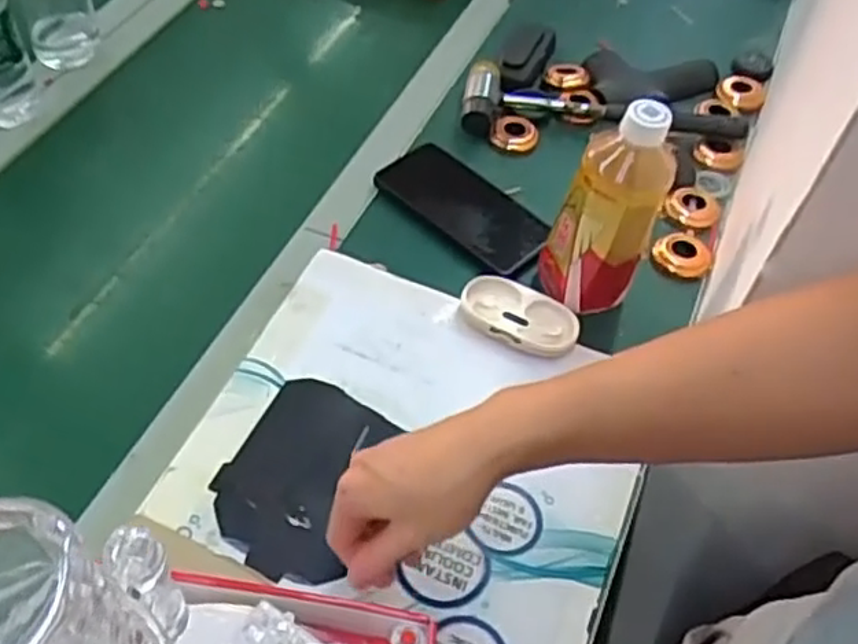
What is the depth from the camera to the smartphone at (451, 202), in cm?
76.8
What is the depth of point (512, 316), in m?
0.67
